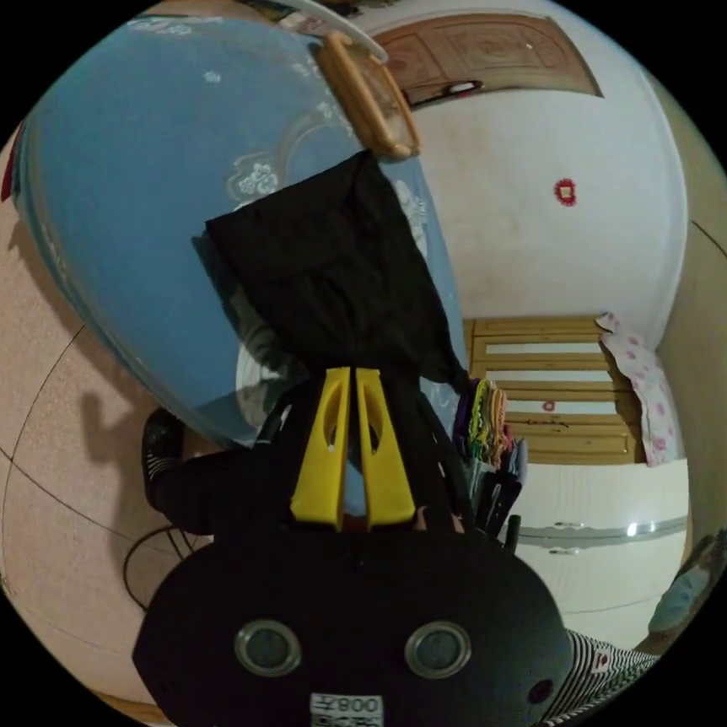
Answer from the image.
sensor-to-point at (478, 223) distance	8.4 ft
the point at (158, 269) range from camera	0.6 ft
distance camera to the point at (474, 348)	11.2 ft
the point at (474, 348)–the point at (179, 550) distance	12.7 ft
